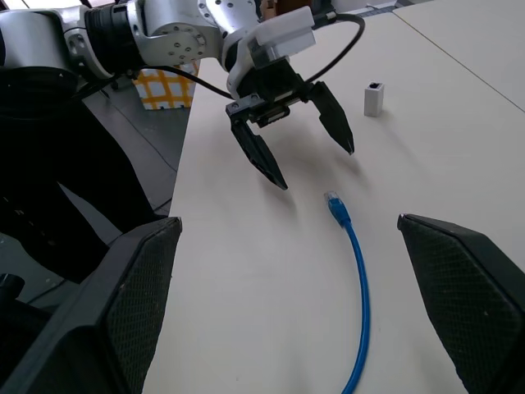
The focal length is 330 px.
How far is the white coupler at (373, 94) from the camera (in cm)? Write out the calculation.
Actual size ≈ 3.9 cm
Opposite edges: (371, 117), (375, 82)
Size in pixels = √((375 - 371)² + (117 - 82)²) = 35 px
Distance from the camera = focal length · actual size / size in pixels = 330 · 3.9 / 35 = 36.8 cm
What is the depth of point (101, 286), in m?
0.062
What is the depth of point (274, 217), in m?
0.310
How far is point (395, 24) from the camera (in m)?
0.593
